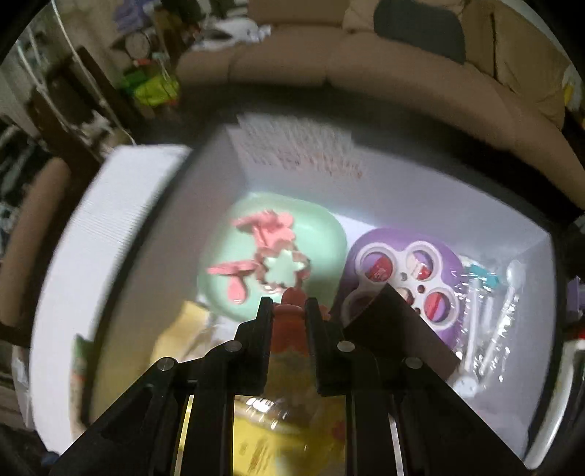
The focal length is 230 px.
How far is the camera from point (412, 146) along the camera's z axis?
139mm

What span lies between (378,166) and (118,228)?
0.360 metres

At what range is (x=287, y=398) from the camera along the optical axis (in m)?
0.141

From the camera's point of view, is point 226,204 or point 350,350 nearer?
point 350,350

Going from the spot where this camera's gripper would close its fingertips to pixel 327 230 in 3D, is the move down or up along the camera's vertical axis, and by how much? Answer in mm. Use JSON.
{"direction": "up", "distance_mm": 48}

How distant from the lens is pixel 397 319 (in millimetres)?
147

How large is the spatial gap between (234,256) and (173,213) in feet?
0.257

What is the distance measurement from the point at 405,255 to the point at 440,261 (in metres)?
0.039

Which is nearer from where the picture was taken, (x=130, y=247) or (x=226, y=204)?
(x=130, y=247)

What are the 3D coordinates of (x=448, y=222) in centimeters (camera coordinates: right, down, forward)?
(14.5, -1.9, 16.3)

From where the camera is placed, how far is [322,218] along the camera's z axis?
0.217 meters

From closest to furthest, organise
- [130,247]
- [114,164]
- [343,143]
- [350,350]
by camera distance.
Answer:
[350,350] < [130,247] < [343,143] < [114,164]

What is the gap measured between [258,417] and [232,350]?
109mm

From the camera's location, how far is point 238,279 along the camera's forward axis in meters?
0.204

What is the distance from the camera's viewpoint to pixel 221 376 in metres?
0.062

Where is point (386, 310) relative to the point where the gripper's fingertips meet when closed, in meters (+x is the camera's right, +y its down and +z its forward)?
(0.073, 0.014, 0.023)

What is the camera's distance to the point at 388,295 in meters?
0.157

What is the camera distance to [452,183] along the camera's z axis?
0.439 feet

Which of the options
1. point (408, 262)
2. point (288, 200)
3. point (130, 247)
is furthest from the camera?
point (288, 200)

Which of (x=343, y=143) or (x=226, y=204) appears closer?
(x=343, y=143)

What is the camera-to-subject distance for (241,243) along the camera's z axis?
218 mm

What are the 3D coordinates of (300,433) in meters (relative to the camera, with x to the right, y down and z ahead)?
(0.010, 0.144, 0.125)

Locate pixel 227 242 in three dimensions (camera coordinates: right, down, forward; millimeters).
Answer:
(-59, 0, 218)

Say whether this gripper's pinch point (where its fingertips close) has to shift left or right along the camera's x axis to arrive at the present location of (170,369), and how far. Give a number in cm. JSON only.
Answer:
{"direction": "left", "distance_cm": 4.3}

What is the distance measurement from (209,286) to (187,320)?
0.130ft

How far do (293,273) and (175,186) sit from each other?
12.4 centimetres

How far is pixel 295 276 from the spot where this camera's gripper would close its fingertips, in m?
0.071
